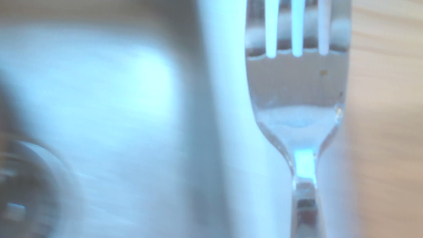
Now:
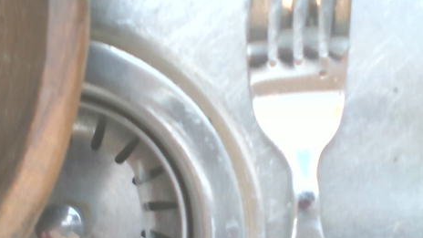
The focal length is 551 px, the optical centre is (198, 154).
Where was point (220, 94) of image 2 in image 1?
[71, 153]
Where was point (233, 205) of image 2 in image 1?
[77, 192]
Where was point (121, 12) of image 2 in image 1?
[37, 127]
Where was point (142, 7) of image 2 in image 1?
[44, 125]
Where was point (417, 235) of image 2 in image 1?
[144, 200]
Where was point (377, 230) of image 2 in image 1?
[129, 198]
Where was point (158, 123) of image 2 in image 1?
[50, 164]
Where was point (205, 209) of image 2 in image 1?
[68, 194]
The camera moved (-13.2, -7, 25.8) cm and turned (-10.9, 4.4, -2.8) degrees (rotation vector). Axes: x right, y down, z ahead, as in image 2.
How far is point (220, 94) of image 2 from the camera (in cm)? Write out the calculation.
In image 1: (71, 153)
Lens distortion: small
Without the rotation = (71, 153) rotated by (10.9, -4.4, 2.8) degrees = (25, 38)
Disparity in x = 25 - 220 = -195 px
Pixels from centre = 25 - 198 = -173 px
Depth = (focal length * move right - pixels from centre * move ahead) / disparity = (551 * (-13.2) - (-173) * 25.8) / (-195) = (-7273.2 - (-4463.4)) / (-195) = -2809.8 / (-195) = 14.4 cm
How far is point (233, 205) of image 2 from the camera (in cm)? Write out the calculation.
In image 1: (77, 192)
Lens distortion: small
Without the rotation = (77, 192) rotated by (10.9, -4.4, 2.8) degrees = (32, 79)
Disparity in x = 32 - 233 = -201 px
Pixels from centre = 32 - 198 = -166 px
Depth = (focal length * move right - pixels from centre * move ahead) / disparity = (551 * (-13.2) - (-166) * 25.8) / (-201) = (-7273.2 - (-4282.8)) / (-201) = -2990.4 / (-201) = 14.9 cm
